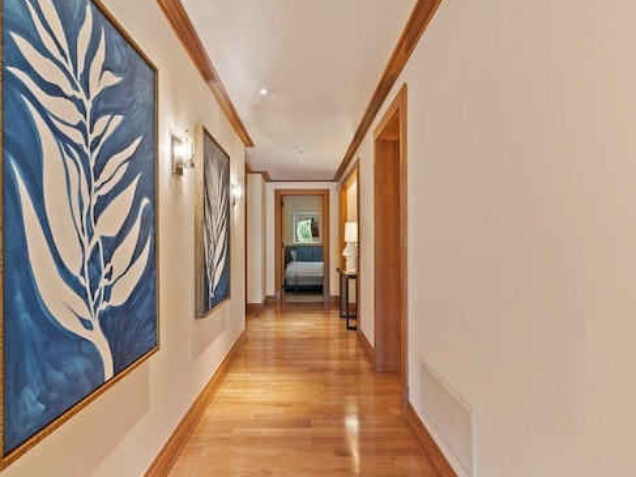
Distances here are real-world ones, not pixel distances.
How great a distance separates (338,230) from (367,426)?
547 cm

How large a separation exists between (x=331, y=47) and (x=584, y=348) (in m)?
2.47

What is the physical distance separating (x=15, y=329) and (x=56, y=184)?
0.43m

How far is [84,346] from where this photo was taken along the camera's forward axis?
4.23 ft

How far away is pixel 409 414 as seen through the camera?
107 inches

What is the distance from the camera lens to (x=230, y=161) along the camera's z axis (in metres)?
4.16

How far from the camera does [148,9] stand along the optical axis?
77.9 inches

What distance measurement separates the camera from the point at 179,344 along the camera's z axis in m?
2.39

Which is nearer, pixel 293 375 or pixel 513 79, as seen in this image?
pixel 513 79

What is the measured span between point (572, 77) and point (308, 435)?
233 cm

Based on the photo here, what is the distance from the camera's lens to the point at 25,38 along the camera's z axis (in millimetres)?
1029

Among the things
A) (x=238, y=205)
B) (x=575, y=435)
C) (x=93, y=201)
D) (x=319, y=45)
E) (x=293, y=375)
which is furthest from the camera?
(x=238, y=205)

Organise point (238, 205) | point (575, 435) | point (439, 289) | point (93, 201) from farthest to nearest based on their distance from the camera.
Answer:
1. point (238, 205)
2. point (439, 289)
3. point (93, 201)
4. point (575, 435)

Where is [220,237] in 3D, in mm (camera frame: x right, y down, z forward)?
(-832, -7, 3451)

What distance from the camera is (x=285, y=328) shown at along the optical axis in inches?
230

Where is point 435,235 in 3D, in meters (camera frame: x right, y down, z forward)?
(0.63, -0.01, 2.25)

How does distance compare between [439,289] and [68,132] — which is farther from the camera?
[439,289]

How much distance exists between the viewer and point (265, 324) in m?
6.11

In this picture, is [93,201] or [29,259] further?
[93,201]

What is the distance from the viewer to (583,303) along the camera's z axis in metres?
1.07

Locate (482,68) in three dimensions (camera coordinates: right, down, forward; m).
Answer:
(0.65, -0.67, 1.68)

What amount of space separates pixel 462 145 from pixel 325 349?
3.37m

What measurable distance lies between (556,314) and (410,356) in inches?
66.9
